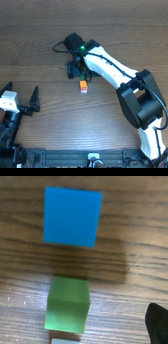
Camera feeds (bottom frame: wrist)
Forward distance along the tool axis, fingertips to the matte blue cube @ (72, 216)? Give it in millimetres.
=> 5 millimetres
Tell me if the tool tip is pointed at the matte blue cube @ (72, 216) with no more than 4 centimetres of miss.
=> no
